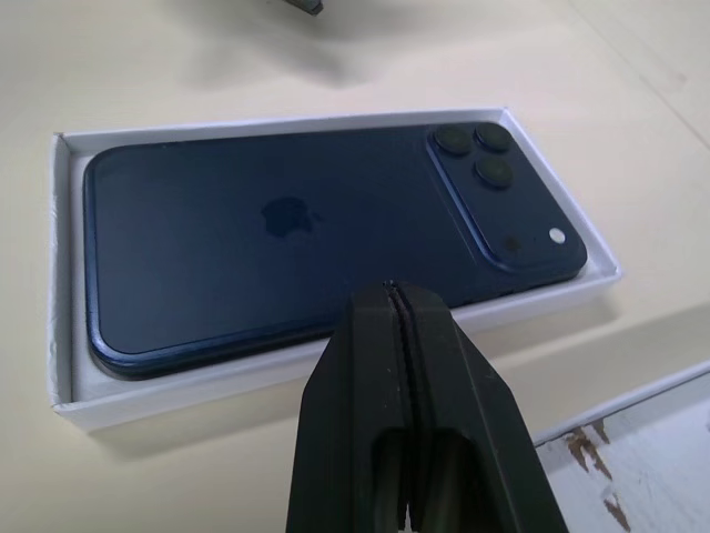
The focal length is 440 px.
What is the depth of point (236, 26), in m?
0.237
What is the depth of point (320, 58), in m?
0.233
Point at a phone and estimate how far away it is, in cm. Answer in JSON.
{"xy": [459, 199], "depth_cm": 15.8}
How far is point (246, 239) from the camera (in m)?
0.134
